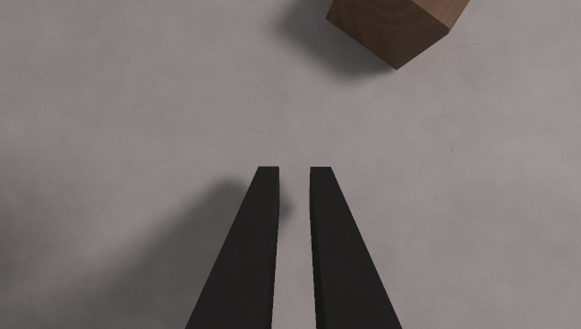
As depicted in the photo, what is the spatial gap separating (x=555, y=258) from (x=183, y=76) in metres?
0.150

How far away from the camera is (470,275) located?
0.359ft

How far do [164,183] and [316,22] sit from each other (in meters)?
0.077

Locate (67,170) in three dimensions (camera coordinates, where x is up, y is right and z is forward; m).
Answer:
(-0.002, -0.071, 0.096)

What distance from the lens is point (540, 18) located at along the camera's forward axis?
0.371ft

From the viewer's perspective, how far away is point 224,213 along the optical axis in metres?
0.101

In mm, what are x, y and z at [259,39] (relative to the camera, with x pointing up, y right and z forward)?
(44, -11, 102)

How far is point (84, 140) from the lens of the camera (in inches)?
3.81

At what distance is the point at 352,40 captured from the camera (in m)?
0.106

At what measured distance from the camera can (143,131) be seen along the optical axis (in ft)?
0.323

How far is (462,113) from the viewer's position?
11.0 cm

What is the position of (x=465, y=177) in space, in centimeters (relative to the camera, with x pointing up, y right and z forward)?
(-0.4, 6.4, 11.0)

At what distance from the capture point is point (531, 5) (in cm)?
11.3

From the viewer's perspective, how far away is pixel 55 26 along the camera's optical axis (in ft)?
0.314
